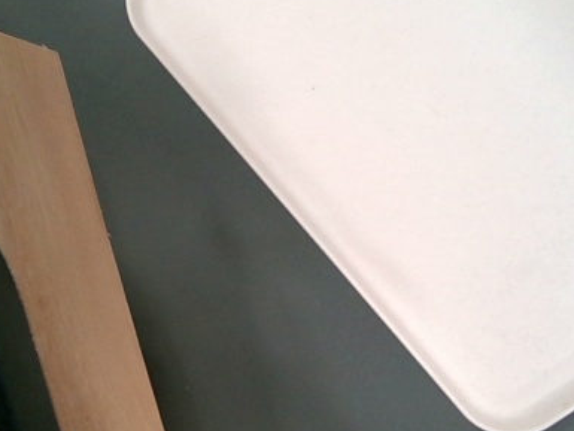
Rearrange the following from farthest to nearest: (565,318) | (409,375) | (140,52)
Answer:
(140,52) → (409,375) → (565,318)

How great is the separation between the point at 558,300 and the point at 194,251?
0.230 meters

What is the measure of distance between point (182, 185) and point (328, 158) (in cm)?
10.1

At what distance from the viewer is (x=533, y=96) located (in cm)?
33.1

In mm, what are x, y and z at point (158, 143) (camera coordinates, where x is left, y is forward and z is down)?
(86, 389, -48)

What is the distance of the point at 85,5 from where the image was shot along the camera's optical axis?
0.392m

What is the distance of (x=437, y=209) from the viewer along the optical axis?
0.349m

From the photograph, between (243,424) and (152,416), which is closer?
(152,416)

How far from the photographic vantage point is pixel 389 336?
36.3cm

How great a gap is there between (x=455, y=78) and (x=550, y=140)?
6.4 centimetres

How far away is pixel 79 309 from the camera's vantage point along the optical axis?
8.20 inches

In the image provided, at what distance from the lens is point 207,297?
1.285 ft

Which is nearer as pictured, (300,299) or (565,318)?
(565,318)

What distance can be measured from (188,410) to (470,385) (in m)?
0.195

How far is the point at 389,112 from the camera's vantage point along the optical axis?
351mm

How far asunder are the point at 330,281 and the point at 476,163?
0.114 metres

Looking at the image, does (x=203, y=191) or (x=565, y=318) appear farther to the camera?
(x=203, y=191)

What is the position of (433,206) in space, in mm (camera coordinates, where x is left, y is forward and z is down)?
(-88, 349, -5)

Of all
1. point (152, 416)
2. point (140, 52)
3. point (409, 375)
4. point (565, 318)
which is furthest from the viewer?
point (140, 52)

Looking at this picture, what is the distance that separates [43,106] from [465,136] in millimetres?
230

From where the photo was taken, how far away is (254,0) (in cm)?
36.5

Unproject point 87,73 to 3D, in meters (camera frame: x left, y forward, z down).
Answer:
(0.137, 0.396, -0.097)

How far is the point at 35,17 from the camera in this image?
0.402 metres
